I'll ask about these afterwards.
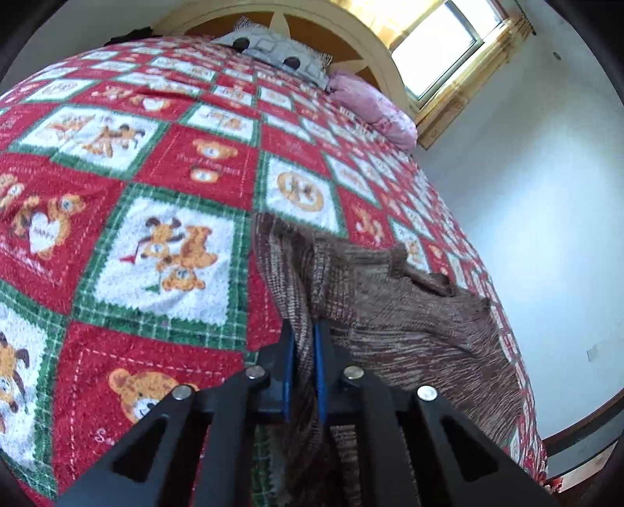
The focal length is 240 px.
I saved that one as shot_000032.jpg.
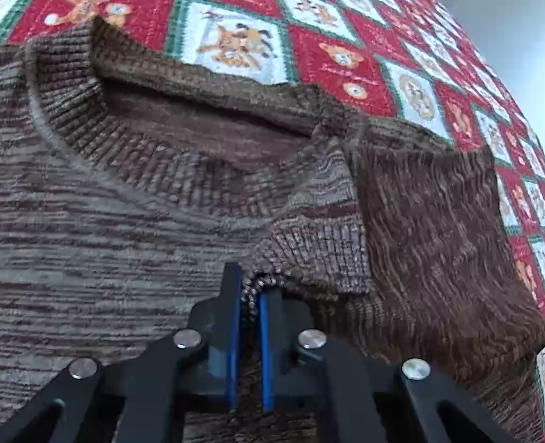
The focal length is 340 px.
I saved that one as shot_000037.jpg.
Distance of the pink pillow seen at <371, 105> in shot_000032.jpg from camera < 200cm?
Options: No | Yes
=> Yes
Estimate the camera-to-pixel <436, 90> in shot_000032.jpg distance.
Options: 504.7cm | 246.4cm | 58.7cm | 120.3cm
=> 120.3cm
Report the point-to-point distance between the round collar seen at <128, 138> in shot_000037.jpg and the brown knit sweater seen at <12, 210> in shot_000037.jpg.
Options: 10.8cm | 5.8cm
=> 5.8cm
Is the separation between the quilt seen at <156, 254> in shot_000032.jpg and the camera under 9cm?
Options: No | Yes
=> No
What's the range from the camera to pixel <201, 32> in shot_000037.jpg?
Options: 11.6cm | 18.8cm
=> 18.8cm
